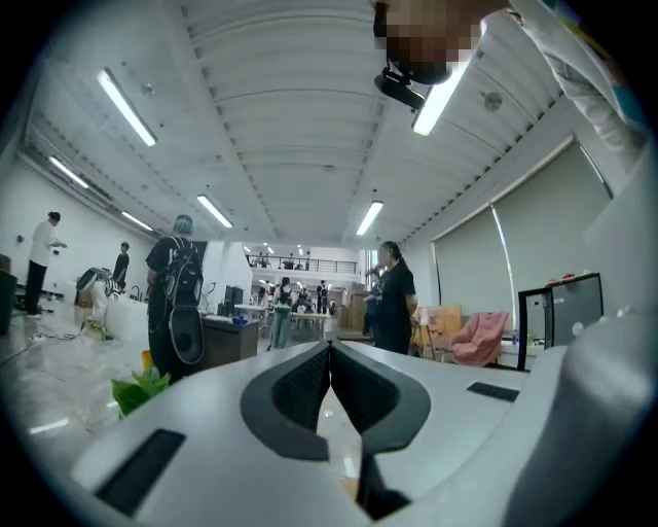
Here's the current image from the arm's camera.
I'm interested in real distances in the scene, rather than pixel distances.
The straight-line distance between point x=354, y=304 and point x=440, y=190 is 12.5 ft.
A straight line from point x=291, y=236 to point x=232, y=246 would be 6.5 ft long.
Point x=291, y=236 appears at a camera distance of 14.2 ft.
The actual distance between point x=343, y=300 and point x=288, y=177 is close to 13.4 ft.
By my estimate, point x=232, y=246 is 14.7 ft from the camera.
